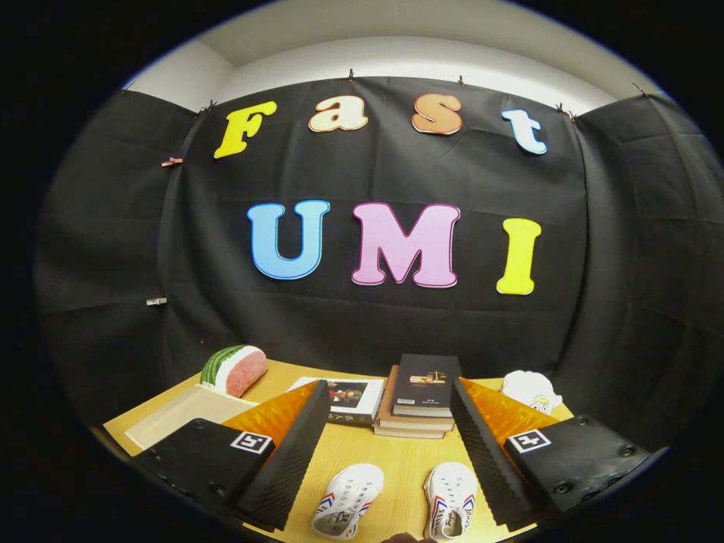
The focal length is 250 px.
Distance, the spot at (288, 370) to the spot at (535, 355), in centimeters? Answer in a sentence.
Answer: They're about 98.2 cm apart.
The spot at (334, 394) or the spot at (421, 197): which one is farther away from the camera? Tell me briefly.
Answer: The spot at (421, 197).
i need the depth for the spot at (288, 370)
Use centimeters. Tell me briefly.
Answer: Looks like 80.1 cm.
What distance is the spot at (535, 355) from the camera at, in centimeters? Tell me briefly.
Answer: Around 77.8 cm.
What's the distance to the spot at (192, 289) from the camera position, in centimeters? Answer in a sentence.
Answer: I'd estimate 97.3 cm.
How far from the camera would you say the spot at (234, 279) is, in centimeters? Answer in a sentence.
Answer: I'd estimate 93.3 cm.
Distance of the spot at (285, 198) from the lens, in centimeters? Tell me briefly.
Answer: 88.0 cm from the camera.
